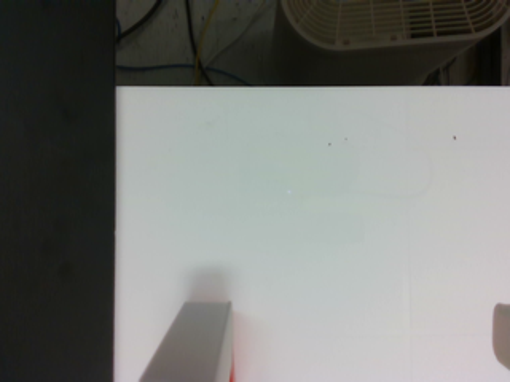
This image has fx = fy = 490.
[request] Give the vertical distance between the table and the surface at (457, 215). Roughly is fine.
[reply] 0 cm
